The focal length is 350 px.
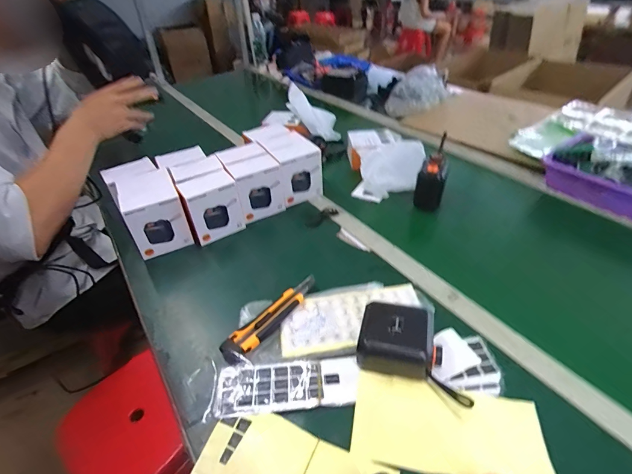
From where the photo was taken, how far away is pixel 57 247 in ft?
2.794

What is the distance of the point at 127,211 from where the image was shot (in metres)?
0.604

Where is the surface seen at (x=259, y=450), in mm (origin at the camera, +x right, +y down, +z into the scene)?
(-63, 237, 387)

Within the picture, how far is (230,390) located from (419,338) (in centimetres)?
24.7

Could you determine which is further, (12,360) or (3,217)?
(12,360)

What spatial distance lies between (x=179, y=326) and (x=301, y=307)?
19.3cm

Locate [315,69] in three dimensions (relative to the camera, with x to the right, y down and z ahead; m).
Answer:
(-0.004, -0.769, 1.596)

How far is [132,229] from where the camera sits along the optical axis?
0.625 metres

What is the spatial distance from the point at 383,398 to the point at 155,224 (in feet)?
1.602

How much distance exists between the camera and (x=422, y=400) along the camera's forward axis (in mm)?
418

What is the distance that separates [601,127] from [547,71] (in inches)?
41.24

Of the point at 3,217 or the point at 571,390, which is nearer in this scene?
the point at 571,390

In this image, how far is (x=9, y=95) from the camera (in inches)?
28.14

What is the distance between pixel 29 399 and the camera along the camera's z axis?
4.149 feet

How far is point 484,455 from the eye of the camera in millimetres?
367

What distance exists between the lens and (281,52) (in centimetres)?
170.7

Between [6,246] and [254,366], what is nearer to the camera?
[254,366]

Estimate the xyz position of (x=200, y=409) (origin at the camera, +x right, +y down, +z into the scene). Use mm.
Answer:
(-144, 214, 432)

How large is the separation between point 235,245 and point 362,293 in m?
0.290

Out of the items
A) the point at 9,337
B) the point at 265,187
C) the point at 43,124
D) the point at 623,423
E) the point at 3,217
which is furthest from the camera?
the point at 9,337

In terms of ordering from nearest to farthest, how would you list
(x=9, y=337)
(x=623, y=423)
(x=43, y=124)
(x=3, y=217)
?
(x=623, y=423), (x=3, y=217), (x=43, y=124), (x=9, y=337)

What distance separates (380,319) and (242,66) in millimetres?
1923

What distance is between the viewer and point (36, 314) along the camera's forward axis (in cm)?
81.2
